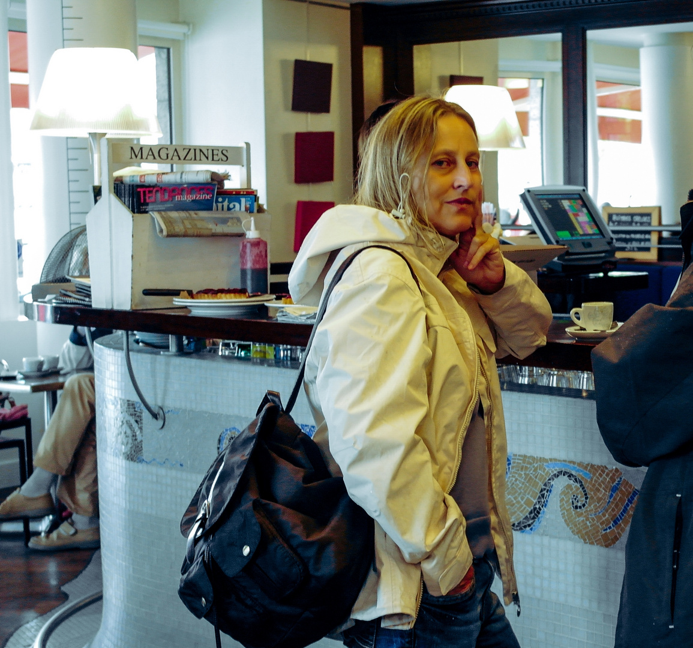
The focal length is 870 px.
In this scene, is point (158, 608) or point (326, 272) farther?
point (158, 608)

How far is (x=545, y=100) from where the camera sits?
18.4ft

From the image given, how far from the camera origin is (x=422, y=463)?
119 centimetres

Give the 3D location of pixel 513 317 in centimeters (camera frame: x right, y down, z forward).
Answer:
(30, -1, 159)

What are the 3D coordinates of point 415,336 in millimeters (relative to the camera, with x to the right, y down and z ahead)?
(95, 17, 1210)

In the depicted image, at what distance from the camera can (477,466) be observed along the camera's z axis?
4.43 ft

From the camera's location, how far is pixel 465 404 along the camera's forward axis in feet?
4.28

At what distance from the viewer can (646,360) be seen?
132 cm

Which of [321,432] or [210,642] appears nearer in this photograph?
[321,432]

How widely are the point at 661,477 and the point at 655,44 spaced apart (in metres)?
4.52

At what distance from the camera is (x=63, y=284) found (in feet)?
9.67

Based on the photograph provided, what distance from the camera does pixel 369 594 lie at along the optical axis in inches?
51.1

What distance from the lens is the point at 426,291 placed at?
1312mm

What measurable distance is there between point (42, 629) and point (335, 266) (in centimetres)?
218

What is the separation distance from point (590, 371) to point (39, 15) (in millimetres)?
3427

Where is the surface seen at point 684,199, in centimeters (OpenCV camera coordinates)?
(219, -81, 568)

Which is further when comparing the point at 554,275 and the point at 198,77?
the point at 198,77

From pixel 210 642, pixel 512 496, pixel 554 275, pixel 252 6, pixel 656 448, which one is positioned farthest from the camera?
pixel 252 6

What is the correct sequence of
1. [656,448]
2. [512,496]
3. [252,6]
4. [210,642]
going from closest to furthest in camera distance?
[656,448]
[512,496]
[210,642]
[252,6]

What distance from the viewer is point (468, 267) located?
1.50 m

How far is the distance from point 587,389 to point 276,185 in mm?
3533

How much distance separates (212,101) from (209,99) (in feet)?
0.09

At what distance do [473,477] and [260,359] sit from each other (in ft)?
3.86
